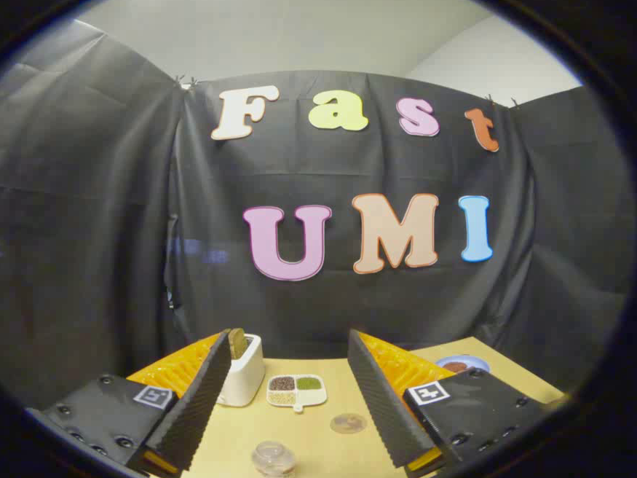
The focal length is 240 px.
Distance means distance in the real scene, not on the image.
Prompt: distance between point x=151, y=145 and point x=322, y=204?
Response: approximately 27.4in

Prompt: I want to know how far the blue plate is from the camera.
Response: approximately 22.0in

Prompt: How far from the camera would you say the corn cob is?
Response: no corn cob in this image

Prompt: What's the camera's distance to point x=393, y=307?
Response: approximately 33.1in

